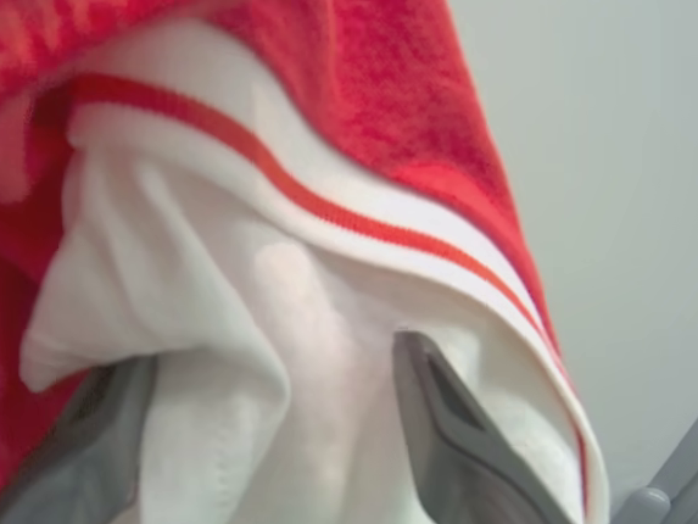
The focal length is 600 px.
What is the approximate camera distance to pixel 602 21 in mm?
550

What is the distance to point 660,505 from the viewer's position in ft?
2.166

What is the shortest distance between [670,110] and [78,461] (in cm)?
59.8

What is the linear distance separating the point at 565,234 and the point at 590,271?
4.4 centimetres

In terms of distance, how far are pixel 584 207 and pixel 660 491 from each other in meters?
0.320

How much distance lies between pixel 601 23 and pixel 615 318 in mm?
272

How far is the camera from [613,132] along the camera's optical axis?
22.67 inches

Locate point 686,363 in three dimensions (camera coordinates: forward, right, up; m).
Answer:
(0.626, 0.323, -0.100)

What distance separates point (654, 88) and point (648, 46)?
0.035 meters

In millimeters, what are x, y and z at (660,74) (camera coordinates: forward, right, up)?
(555, 259, 157)

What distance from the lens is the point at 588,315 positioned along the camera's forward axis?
62.9cm

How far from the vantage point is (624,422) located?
0.655 m

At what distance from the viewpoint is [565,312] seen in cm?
63.1

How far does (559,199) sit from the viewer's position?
0.602 m

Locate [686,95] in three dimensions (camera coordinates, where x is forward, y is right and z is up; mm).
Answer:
(557, 281, 139)

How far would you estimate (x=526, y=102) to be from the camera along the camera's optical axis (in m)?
0.581

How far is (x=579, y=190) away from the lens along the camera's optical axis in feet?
1.958
